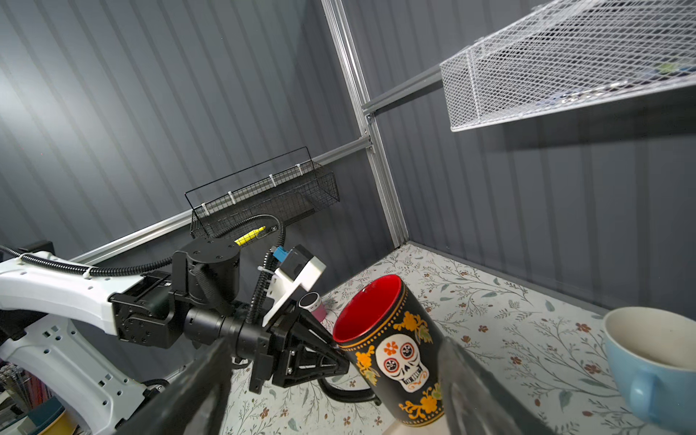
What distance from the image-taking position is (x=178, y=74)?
2.031 feet

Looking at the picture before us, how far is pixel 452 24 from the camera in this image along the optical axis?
47.0 cm

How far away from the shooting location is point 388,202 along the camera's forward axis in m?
0.896

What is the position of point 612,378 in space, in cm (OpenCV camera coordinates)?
(37.6, 21.0, 33.3)

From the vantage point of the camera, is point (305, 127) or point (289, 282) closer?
point (289, 282)

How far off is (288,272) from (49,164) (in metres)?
0.663

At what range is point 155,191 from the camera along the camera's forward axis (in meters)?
0.630

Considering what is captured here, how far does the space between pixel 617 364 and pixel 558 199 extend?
244 millimetres

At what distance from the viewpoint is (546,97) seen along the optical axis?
11.52 inches

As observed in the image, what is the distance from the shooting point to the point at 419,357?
0.240 metres

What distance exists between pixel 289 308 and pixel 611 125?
0.490m

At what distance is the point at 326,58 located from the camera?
2.517 feet

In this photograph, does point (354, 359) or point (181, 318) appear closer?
point (354, 359)

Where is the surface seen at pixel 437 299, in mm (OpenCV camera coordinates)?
(238, 191, 577)

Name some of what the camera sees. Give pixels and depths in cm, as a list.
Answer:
- mug [392, 347]: 23.5 cm

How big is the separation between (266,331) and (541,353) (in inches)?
17.08

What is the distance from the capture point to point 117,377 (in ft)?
1.318

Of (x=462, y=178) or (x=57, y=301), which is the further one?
(x=462, y=178)
